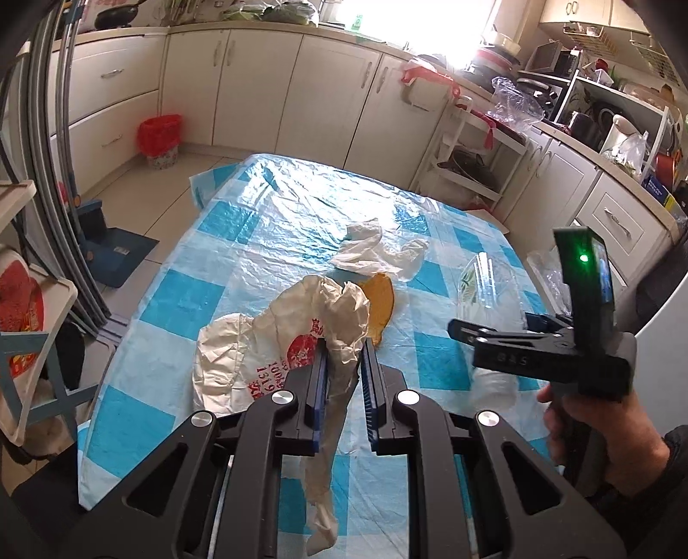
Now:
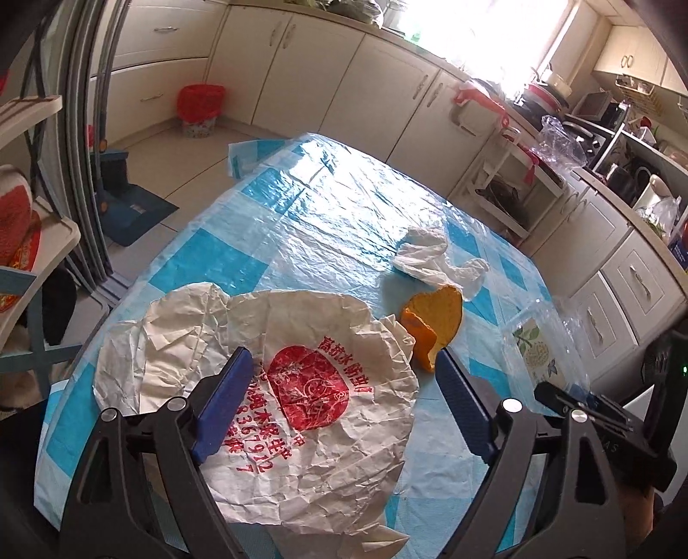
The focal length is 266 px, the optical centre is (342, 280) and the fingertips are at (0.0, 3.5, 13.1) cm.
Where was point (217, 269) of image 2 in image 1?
[187, 298]
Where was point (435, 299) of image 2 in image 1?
[370, 287]
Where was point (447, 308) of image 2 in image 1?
[379, 292]
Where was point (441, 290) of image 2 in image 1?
[374, 278]
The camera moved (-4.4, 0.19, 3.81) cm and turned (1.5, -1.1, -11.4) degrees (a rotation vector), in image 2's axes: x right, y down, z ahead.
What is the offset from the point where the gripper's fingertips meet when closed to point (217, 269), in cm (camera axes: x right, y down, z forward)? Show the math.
In image 1: (187, 298)
Lens distortion: too large to triangulate
Depth by eye ≈ 14.7 cm
Right of the camera ≈ -7.5 cm
Down from the camera ≈ -0.6 cm
Offset = (right, down, depth) − fingertips = (-7.5, -0.6, 14.7) − (0.0, 3.5, 13.1) = (-7.5, -4.1, 1.6) cm
Would the fingertips close on that exact spot? no
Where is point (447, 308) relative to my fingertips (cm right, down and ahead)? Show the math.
In image 1: (379, 292)
Lens distortion: too large to triangulate
Depth by eye ≈ 18.2 cm
Right of the camera ≈ 7.6 cm
Down from the camera ≈ 2.1 cm
Offset = (right, down, depth) − fingertips = (7.6, 2.1, 18.2) − (0.0, 3.5, 13.1) = (7.6, -1.4, 5.1) cm
Would the fingertips close on that exact spot? no
